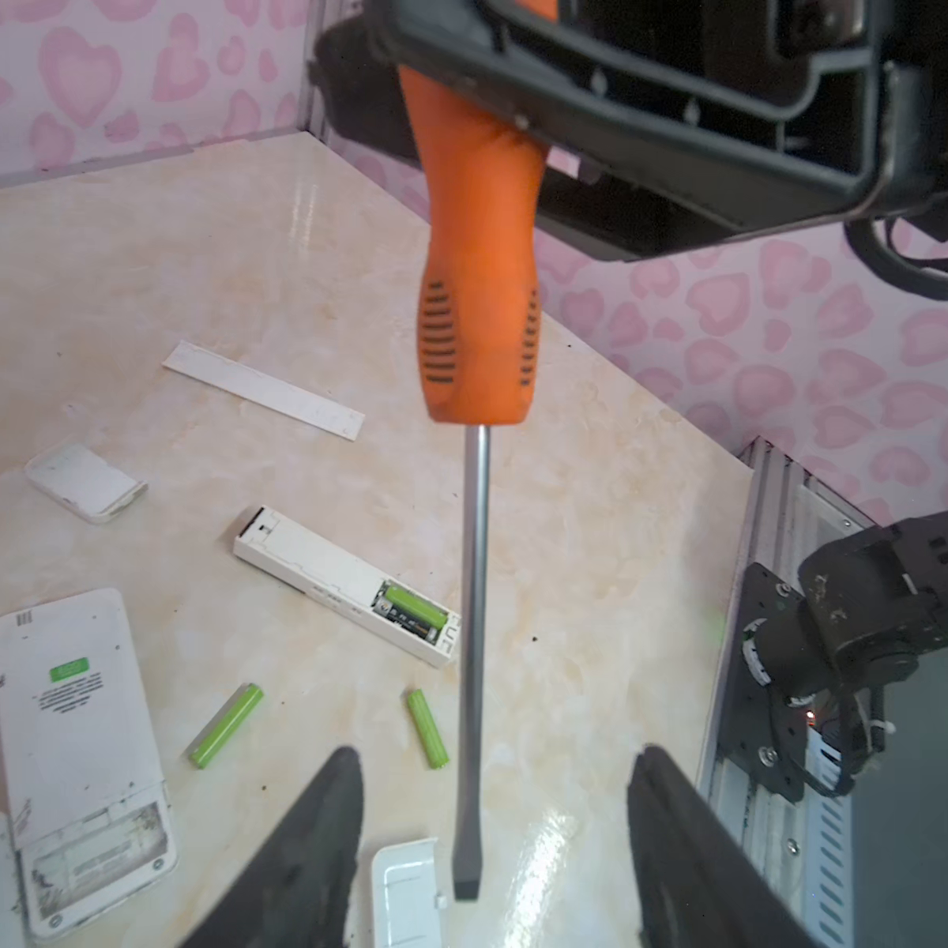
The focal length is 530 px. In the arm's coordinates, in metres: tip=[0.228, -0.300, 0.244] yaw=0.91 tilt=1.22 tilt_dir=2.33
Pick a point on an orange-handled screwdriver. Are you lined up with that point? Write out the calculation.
Orange-handled screwdriver: at (478, 246)
Going straight down, the gripper lands at: (303, 909)
Gap right in the picture ≈ -0.025 m (as if seen from straight overhead; perspective puts the point's pixel right of the landing spot)
Gap up in the picture ≈ 0.060 m
Picture right, in the arm's axes = (cos(yaw), sin(yaw)) = (cos(0.91), sin(0.91)) = (0.614, 0.790)
Picture up, in the arm's axes = (-sin(yaw), cos(yaw)) = (-0.790, 0.614)
Move = gap right * picture right + gap up * picture up = -0.025 * (0.614, 0.790) + 0.060 * (-0.790, 0.614) = (-0.063, 0.017) m
Target = tip + move = (0.228, -0.300) + (-0.063, 0.017) = (0.165, -0.283) m
Distance to move = sqrt((-0.063)^2 + 0.017^2) = 0.065 m
Lined up (within 0.02 m)? 0.065 >= 0.02, so no
